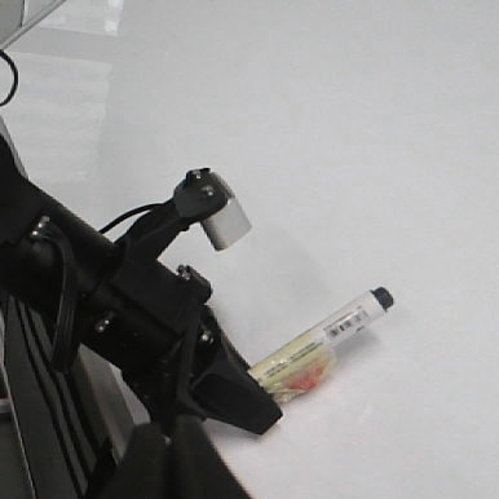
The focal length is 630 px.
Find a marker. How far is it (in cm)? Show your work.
Position in the image: (301, 362)
Opposite edges: (265, 389), (393, 302)
Size in the image = sqrt((393 - 265)^2 + (389 - 302)^2) = 155 px
Actual size ≈ 9.2 cm
Depth = focal length * actual size / size in the image = 630 * 9.2 / 155 = 37.4 cm
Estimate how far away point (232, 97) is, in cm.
55.9
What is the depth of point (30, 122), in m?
0.738
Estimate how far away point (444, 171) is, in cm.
41.4
